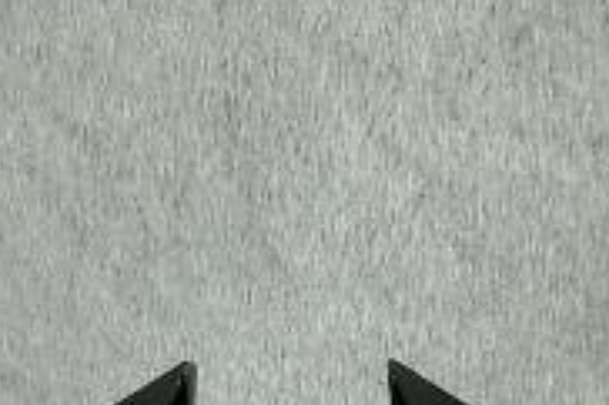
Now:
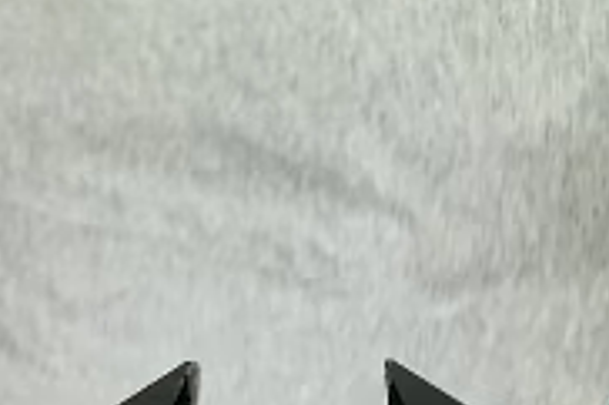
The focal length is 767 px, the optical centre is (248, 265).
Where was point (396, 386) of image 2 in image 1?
on the gripper
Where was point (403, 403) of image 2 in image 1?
on the gripper
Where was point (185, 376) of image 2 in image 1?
on the gripper
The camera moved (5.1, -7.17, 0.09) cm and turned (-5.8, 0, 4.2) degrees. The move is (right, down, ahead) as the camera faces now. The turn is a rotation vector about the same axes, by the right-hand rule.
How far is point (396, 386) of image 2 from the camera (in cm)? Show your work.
In image 1: it moves with the camera, so can't triangulate
Depth by eye ≈ 15.0 cm
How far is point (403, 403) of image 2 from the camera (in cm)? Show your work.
In image 1: it moves with the camera, so can't triangulate
Depth by eye ≈ 14.3 cm
